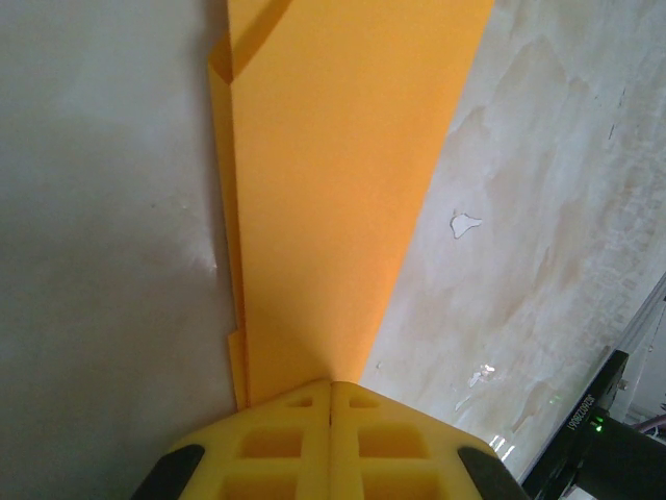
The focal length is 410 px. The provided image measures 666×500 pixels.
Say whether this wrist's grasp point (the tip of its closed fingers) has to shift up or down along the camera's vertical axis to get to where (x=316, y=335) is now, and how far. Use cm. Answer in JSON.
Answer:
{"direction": "up", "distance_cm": 1.8}

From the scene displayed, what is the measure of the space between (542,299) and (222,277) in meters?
0.161

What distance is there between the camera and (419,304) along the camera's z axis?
11.0 centimetres

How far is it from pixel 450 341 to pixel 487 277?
0.080 feet

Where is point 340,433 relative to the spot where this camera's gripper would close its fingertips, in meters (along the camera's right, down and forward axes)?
(0.002, -0.004, -0.025)

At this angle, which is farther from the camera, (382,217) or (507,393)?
(507,393)

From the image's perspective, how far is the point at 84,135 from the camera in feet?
0.155

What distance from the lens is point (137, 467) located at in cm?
6.6

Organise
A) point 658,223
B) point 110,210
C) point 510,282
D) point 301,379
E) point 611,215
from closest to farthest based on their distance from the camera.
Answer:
point 110,210 < point 301,379 < point 510,282 < point 611,215 < point 658,223

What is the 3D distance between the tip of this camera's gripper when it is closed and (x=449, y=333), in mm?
52

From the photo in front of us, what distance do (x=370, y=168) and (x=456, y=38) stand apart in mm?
34

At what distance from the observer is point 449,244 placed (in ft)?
0.364

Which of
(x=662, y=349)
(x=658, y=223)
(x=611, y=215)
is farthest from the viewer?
(x=662, y=349)

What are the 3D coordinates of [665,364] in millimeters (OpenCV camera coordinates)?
(467, 152, 557)

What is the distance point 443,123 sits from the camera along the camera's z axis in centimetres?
8.9

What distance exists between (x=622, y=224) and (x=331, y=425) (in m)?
0.247

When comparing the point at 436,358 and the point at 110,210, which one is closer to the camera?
the point at 110,210

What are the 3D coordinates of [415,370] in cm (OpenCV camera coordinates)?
(2.7, 3.5, 12.1)

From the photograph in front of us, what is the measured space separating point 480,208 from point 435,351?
0.045 m

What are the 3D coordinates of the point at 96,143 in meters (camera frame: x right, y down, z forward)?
(-0.027, -0.013, 0.048)

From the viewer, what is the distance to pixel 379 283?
0.091 m

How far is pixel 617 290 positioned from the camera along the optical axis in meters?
0.291

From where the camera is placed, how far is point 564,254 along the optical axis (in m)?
0.182

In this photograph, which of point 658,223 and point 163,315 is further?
point 658,223

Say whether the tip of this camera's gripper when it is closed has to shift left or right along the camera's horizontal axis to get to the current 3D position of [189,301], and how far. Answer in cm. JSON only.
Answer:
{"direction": "left", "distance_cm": 2.2}

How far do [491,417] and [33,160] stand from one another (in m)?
0.196

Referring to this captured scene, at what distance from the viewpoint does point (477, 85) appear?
0.317 ft
